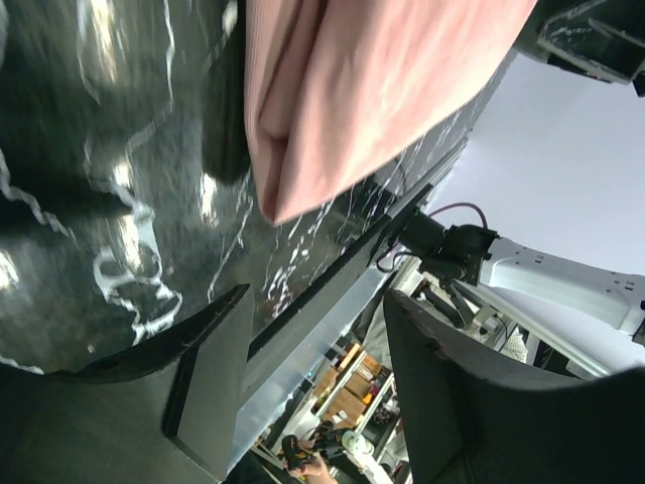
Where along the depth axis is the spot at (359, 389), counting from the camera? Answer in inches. About 152.8 in.
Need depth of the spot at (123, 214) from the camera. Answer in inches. Around 4.7 in.
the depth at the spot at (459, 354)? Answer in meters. Looks like 0.085 m.
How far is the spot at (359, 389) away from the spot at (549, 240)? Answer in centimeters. About 339.6 cm.
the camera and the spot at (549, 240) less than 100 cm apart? Yes.
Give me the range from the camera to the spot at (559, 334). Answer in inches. 35.9 in from the camera.
